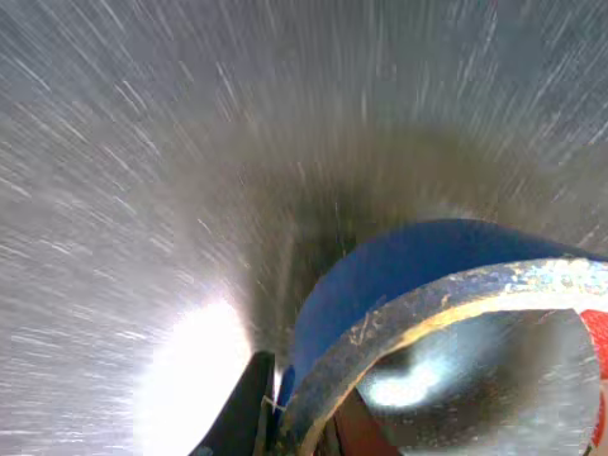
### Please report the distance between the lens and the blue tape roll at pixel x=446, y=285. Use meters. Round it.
0.06 m

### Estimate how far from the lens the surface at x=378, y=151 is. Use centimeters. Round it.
14 cm

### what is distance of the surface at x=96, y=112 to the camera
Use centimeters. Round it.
15 cm

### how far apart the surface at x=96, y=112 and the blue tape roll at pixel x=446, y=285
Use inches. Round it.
6 in

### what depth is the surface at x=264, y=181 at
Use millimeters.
145 mm

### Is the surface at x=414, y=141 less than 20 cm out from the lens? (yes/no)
yes

